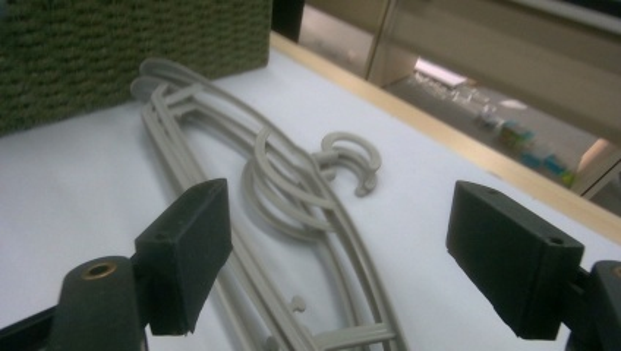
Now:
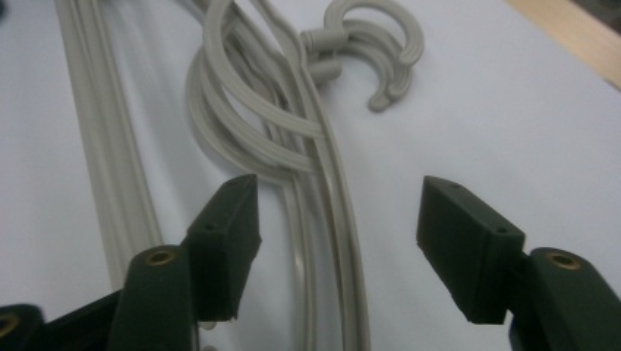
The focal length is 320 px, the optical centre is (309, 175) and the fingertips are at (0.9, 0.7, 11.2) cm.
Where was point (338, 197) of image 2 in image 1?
[358, 245]
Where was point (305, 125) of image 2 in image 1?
[325, 202]
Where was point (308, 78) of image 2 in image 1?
[321, 176]
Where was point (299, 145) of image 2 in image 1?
[323, 216]
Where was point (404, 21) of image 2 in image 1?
[368, 147]
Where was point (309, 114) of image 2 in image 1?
[327, 196]
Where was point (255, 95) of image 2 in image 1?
[288, 184]
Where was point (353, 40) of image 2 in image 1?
[341, 157]
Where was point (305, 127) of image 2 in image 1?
[325, 204]
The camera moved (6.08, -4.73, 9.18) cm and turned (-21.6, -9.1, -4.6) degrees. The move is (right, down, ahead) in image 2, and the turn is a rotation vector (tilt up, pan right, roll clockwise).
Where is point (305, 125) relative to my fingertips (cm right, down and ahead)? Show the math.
Same point in image 1: (325, 202)
Lens distortion: small
With the camera's turn undone = (325, 202) rotated by (21.6, 9.1, 4.6) degrees = (382, 81)
Shift in x = 382 − 305 = 77 px
Pixels from centre = 382 − 309 = 73 px
Depth = (focal length × move right − pixels from centre × move ahead) ÷ shift = (320 × 6.08 − 73 × 9.18) ÷ 77 = (1945.6 − 670.14) ÷ 77 = 1275.46 ÷ 77 = 16.6 cm
Right of the camera = (x − centre x) × depth ÷ focal length = (305 − 309) × 16.6 ÷ 320 = -0.2 cm
Down from the camera = (y − centre y) × depth ÷ focal length = (125 − 175) × 16.6 ÷ 320 = -2.6 cm
Offset = (right, down, depth) − fingertips = (-0.2, -2.6, 16.6) − (0.9, 0.7, 11.2) = (-1.1, -3.3, 5.4) cm
Between the fingers? no
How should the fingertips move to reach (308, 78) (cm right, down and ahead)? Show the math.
Same point in image 1: (321, 176)
Lens distortion: small
With the camera's turn undone = (321, 176) rotated by (21.6, 9.1, 4.6) degrees = (381, 51)
Shift in x = 381 − 308 = 73 px
Pixels from centre = 381 − 309 = 72 px
Depth = (focal length × move right − pixels from centre × move ahead) ÷ shift = (320 × 6.08 − 72 × 9.18) ÷ 73 = (1945.6 − 660.96) ÷ 73 = 1284.64 ÷ 73 = 17.6 cm
Right of the camera = (x − centre x) × depth ÷ focal length = (308 − 309) × 17.6 ÷ 320 = -0.1 cm
Down from the camera = (y − centre y) × depth ÷ focal length = (78 − 175) × 17.6 ÷ 320 = -5.3 cm
Offset = (right, down, depth) − fingertips = (-0.1, -5.3, 17.6) − (0.9, 0.7, 11.2) = (-1.0, -6.0, 6.4) cm
Between the fingers? no
